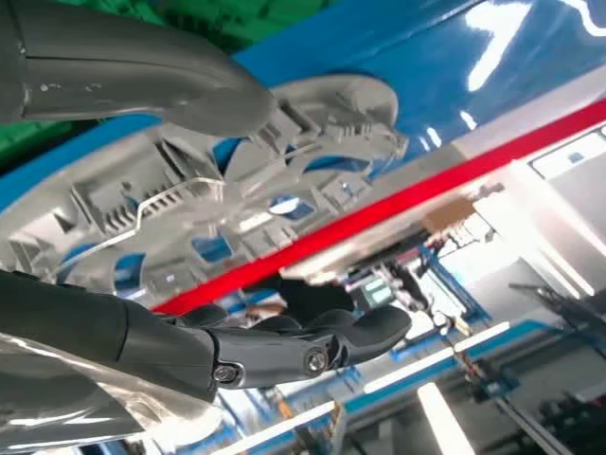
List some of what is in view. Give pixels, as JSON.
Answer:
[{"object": "hubcap", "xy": [187, 199]}]

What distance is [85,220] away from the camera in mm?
295

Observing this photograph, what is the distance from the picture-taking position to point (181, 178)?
30.6 cm

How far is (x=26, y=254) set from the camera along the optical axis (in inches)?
11.91

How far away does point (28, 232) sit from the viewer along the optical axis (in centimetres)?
29.5

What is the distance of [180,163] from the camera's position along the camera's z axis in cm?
30.4

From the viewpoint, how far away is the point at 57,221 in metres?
0.294

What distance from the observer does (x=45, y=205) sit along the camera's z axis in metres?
0.285
